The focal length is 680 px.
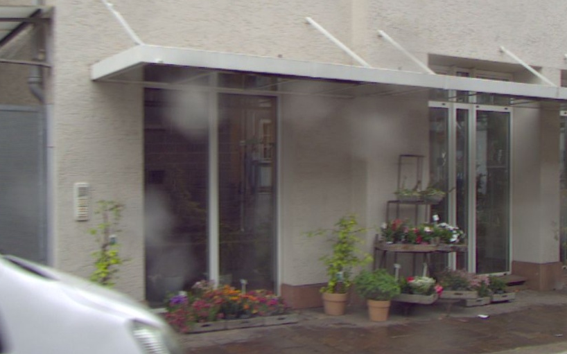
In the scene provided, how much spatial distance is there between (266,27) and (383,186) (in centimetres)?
231

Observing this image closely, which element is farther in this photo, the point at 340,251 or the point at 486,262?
the point at 486,262

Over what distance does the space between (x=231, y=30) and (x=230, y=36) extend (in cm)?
8

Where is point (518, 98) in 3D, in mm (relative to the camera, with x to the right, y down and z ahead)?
(3212, -1045, 9858)

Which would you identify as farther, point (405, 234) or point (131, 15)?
point (405, 234)

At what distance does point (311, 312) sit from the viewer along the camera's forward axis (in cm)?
742

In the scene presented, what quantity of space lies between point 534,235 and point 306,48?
14.8 feet

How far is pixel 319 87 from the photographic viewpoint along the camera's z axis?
26.6 feet

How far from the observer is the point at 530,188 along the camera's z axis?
10.1m

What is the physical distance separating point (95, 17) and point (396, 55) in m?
3.74

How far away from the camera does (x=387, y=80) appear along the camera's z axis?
27.5ft

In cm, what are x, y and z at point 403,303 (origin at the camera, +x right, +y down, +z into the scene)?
(134, 139, 790)

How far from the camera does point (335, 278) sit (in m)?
7.84

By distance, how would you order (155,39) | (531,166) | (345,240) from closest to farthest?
(155,39)
(345,240)
(531,166)

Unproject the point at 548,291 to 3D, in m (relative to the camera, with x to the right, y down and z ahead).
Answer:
(3.42, 1.44, 9.26)

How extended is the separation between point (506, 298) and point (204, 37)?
4.83 m

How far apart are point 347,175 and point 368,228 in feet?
2.17

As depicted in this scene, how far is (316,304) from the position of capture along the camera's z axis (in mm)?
7684

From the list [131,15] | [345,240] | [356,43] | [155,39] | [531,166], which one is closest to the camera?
[155,39]

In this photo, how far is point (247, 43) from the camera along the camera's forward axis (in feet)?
24.7

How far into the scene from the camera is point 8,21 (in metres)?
6.94

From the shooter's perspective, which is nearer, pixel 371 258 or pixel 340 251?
pixel 340 251

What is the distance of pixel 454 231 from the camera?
27.0ft
